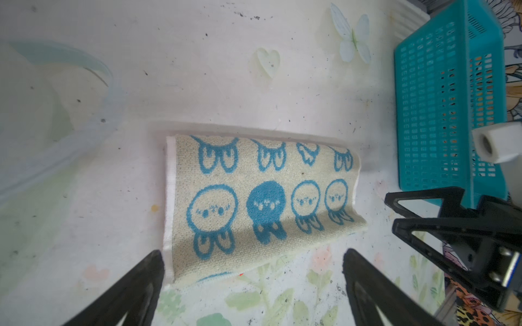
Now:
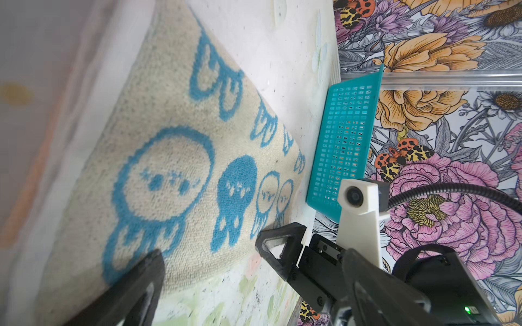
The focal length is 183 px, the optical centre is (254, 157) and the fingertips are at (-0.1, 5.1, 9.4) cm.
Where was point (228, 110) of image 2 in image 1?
[231, 166]
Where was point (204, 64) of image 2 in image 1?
[204, 158]
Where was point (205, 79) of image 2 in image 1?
[208, 163]
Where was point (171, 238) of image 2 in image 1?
[227, 238]
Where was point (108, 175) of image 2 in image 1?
[182, 216]
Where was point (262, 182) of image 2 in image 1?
[294, 193]
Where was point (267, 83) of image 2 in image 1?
[278, 121]
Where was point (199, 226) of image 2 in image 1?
[241, 230]
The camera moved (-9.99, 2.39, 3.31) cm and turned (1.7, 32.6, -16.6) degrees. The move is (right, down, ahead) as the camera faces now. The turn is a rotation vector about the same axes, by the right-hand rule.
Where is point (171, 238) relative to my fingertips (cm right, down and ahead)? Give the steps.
Same point in image 1: (227, 238)
Lens distortion: small
With the camera's turn undone = (227, 238) rotated by (-1.7, -32.6, 16.6) degrees = (58, 241)
Disparity in x = 58 - 171 = -113 px
Pixels from centre = 58 - 254 = -196 px
Depth = (focal length × move right - pixels from centre × move ahead) / disparity = (183 × (-9.99) - (-196) × 3.31) / (-113) = (-1828.17 - (-648.76)) / (-113) = -1179.41 / (-113) = 10.4 cm
Right of the camera ≈ -4.7 cm
Down from the camera ≈ 4.3 cm
Offset = (right, down, depth) - fingertips = (-4.7, 4.3, 10.4) - (-0.1, 5.1, 9.4) = (-4.6, -0.8, 1.0) cm
Between the fingers? maybe
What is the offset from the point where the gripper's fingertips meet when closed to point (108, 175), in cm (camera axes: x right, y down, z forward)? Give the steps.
Same point in image 1: (182, 216)
Lens distortion: small
With the camera's turn undone = (182, 216) rotated by (-1.7, -32.6, 16.6) degrees = (-31, 202)
Disparity in x = -31 - 108 = -139 px
Pixels from centre = -31 - 254 = -285 px
Depth = (focal length × move right - pixels from centre × move ahead) / disparity = (183 × (-9.99) - (-285) × 3.31) / (-139) = (-1828.17 - (-943.35)) / (-139) = -884.82 / (-139) = 6.4 cm
Right of the camera = (x - centre x) × depth / focal length = (108 - 254) × 6.4 / 183 = -5.1 cm
Down from the camera = (y - centre y) × depth / focal length = (175 - 157) × 6.4 / 183 = 0.6 cm
Offset = (right, down, depth) - fingertips = (-5.1, 0.6, 6.4) - (-0.1, 5.1, 9.4) = (-5.0, -4.5, -3.0) cm
Between the fingers? no
